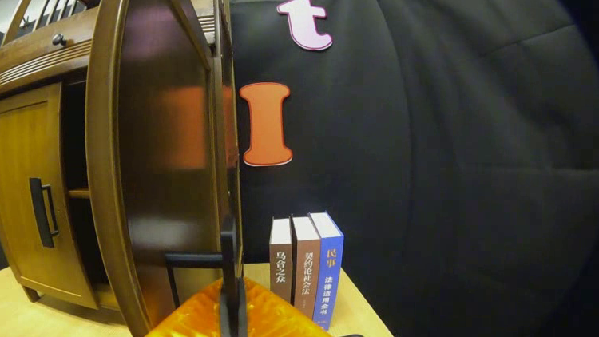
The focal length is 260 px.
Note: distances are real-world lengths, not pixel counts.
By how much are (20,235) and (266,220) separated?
76.4 cm

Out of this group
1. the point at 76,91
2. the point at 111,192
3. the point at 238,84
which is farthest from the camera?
the point at 238,84

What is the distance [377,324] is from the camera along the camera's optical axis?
0.473m

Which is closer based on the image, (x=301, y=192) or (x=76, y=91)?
(x=76, y=91)

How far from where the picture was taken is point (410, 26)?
863mm

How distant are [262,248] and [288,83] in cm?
68.3

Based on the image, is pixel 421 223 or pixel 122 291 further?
pixel 421 223

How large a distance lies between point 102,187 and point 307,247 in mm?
367

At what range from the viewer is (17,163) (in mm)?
262

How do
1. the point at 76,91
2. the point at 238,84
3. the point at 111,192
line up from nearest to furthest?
1. the point at 111,192
2. the point at 76,91
3. the point at 238,84

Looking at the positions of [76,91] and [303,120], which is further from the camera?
[303,120]

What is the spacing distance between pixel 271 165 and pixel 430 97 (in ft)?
2.248

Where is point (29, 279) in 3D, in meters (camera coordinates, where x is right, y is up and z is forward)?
(-0.598, -0.328, 0.284)

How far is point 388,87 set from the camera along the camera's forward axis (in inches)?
36.29

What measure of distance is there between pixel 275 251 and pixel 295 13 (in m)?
0.966

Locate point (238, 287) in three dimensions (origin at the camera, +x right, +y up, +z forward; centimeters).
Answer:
(-2.7, -6.8, 11.4)

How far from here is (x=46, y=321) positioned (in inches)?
10.59

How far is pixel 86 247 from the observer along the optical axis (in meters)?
0.358

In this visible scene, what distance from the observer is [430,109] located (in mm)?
881

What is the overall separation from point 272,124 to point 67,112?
639mm

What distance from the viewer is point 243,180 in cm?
86.2

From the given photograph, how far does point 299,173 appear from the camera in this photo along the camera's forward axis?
893 mm

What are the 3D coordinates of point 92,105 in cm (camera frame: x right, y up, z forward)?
(-8.4, 3.1, 7.7)
